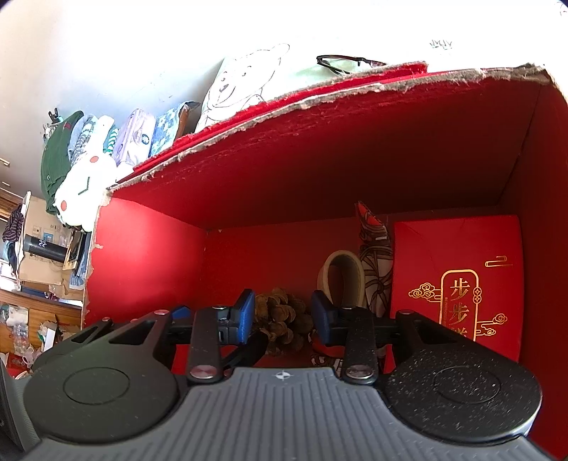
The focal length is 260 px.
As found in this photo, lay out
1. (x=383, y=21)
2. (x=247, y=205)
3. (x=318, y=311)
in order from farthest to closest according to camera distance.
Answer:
1. (x=383, y=21)
2. (x=247, y=205)
3. (x=318, y=311)

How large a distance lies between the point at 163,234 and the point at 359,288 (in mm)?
187

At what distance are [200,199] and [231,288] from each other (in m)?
0.10

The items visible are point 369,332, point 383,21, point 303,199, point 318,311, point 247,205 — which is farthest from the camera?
point 383,21

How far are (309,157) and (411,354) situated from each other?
100 mm

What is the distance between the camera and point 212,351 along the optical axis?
0.211ft

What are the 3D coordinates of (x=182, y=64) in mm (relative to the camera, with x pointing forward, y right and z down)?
(454, -222, -357)

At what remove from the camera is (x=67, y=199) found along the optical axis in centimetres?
32.1

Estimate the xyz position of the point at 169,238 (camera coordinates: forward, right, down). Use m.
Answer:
(0.245, -0.115, 0.007)

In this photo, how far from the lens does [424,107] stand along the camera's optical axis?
82 mm

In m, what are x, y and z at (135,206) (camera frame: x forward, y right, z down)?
(0.207, -0.134, -0.022)

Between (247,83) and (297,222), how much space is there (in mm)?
266

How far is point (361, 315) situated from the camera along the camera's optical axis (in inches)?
3.45

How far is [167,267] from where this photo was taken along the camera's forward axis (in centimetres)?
24.4

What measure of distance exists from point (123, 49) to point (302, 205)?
553 mm

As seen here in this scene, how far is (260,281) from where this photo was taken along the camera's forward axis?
0.23m

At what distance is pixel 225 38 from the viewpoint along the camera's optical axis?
0.40 metres

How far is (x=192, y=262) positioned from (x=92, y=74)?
57.8 centimetres

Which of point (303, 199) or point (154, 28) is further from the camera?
point (154, 28)

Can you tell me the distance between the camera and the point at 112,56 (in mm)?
392

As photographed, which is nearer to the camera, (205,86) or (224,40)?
(224,40)

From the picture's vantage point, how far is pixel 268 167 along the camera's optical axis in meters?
0.14
